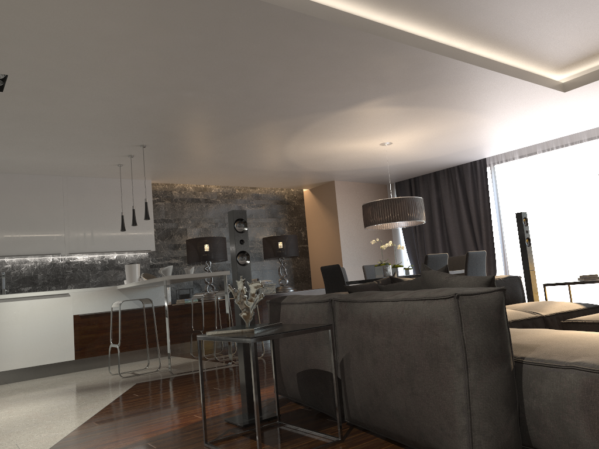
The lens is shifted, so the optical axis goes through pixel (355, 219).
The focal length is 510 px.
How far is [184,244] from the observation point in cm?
801

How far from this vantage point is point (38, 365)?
601 cm

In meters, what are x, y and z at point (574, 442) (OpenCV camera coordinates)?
(0.78, 0.80, 1.84)

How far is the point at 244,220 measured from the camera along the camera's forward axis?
10.6 ft

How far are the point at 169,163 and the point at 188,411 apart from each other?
13.1 feet

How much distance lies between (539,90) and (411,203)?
1.96 meters

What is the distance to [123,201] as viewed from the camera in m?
7.19

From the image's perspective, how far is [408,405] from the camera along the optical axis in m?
2.15

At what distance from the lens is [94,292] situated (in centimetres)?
646

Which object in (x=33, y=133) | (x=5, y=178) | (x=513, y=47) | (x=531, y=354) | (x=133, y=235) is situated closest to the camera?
(x=531, y=354)

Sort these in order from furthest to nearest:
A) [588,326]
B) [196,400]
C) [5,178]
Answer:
[5,178], [196,400], [588,326]

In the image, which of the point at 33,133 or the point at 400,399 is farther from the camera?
the point at 33,133

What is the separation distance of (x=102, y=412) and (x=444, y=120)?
14.6 ft

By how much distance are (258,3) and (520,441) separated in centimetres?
276

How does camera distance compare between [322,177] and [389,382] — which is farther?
[322,177]

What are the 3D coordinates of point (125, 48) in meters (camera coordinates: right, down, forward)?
(-1.59, -1.18, 3.55)

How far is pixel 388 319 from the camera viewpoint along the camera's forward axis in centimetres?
232

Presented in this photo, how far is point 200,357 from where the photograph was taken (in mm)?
2693

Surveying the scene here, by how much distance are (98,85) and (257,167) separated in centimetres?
335

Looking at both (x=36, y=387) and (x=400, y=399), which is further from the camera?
(x=36, y=387)

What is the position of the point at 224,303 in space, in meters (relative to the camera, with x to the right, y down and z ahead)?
(-1.93, 1.23, 7.53)

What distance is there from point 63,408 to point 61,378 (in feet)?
6.84

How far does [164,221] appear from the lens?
25.8 ft
